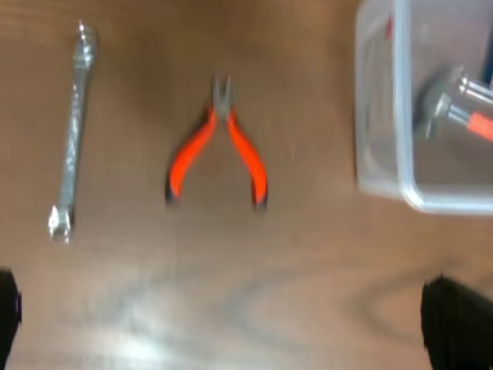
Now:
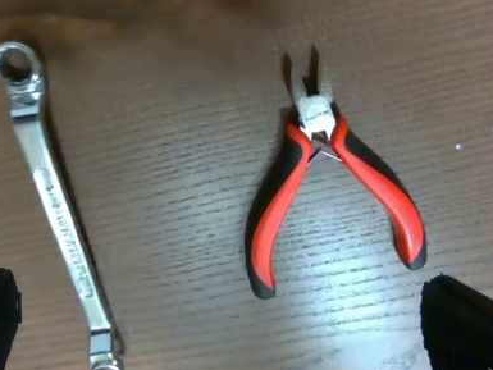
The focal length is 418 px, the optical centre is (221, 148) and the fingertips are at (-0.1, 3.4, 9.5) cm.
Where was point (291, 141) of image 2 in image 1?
[207, 114]
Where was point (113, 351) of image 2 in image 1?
[67, 218]
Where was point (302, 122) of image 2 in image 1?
[214, 103]
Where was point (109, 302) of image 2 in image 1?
[76, 190]
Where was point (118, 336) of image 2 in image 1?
[73, 212]
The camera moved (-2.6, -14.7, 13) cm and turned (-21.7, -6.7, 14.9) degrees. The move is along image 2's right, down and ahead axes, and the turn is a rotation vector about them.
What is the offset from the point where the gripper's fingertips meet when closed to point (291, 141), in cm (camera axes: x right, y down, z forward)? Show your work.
In image 1: (207, 114)
Lens distortion: small
With the camera's turn undone = (207, 114) rotated by (21.7, 6.7, -14.9) degrees = (226, -59)
Disparity in y = -59 - 141 = -200 px
Pixels from centre = -59 - 148 = -207 px
Depth = (focal length * move down - pixels from centre * move ahead) / disparity = (418 * (-14.7) - (-207) * 13) / (-200) = (-6144.6 - (-2691)) / (-200) = -3453.6 / (-200) = 17.3 cm
Right of the camera = (x - centre x) * depth / focal length = (291 - 221) * 17.3 / 418 = 2.9 cm
Down from the camera = (y - centre y) * depth / focal length = (141 - 148) * 17.3 / 418 = -0.3 cm
From the fingertips = (right, down, depth) - fingertips = (2.9, -0.3, 17.3) - (-0.1, 3.4, 9.5) = (3.0, -3.7, 7.8) cm
If I closed now, would that point be between the fingertips? no
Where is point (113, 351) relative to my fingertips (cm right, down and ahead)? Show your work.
In image 1: (67, 218)
Lens distortion: small
With the camera's turn undone = (67, 218) rotated by (21.7, 6.7, -14.9) degrees = (123, 90)
Disparity in y = 90 - 351 = -261 px
Pixels from centre = 90 - 148 = -58 px
Depth = (focal length * move down - pixels from centre * move ahead) / disparity = (418 * (-14.7) - (-58) * 13) / (-261) = (-6144.6 - (-754)) / (-261) = -5390.6 / (-261) = 20.7 cm
Right of the camera ≈ -5.4 cm
Down from the camera ≈ 10.2 cm
From the fingertips = (right, down, depth) - fingertips = (-5.4, 10.2, 20.7) - (-0.1, 3.4, 9.5) = (-5.3, 6.8, 11.2) cm
If I closed now, would that point be between the fingertips? no
